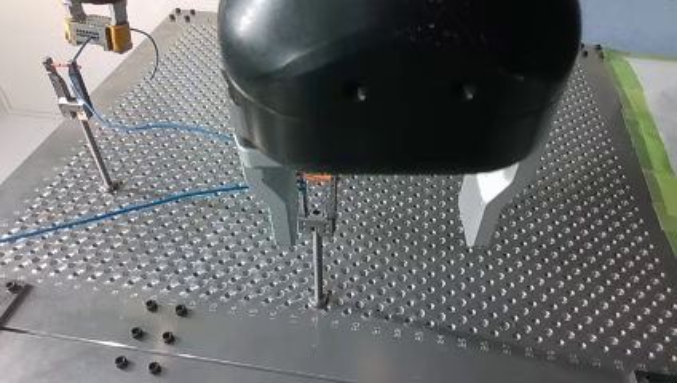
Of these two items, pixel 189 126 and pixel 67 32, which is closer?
pixel 67 32

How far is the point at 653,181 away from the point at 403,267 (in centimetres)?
36.8

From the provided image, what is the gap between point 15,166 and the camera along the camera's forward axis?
66.33 inches

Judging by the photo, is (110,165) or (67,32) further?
(110,165)

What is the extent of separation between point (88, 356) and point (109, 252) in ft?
0.402

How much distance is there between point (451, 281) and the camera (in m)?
0.503

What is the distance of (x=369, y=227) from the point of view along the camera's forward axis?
0.556 meters

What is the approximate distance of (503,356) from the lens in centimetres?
44.2

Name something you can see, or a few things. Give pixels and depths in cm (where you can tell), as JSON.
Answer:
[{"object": "thin post", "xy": [318, 264], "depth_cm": 44.0}, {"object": "blue cable", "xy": [152, 205]}, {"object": "clip", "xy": [316, 222], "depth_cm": 38.1}]

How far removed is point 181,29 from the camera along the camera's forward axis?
0.918m

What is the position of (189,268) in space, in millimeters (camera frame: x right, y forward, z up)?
(-160, 507, -69)

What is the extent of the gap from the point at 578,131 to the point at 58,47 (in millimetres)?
1683

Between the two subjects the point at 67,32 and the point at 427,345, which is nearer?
the point at 427,345

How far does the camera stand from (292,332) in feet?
1.494

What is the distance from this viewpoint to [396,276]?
0.505m

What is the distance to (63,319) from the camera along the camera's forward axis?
458 mm

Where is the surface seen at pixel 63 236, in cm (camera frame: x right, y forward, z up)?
(-30.6, 53.4, -3.8)

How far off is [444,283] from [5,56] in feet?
6.132
